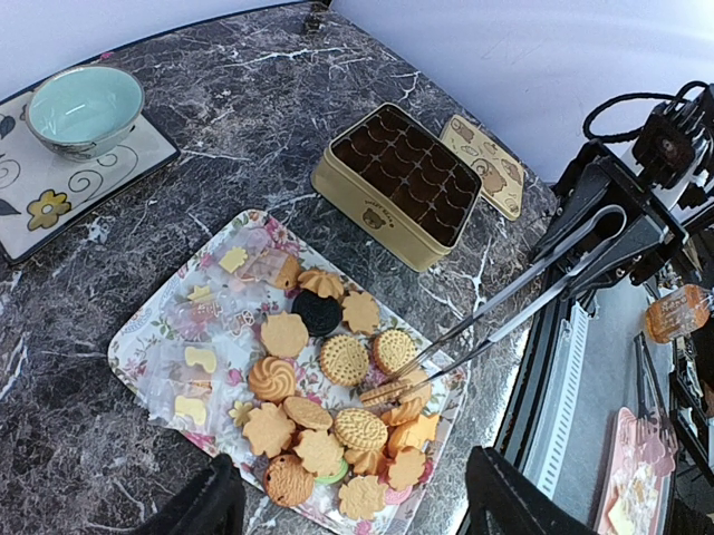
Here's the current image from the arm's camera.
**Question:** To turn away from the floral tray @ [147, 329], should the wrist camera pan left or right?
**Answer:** right

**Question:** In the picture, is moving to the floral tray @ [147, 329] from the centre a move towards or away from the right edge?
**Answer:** away from

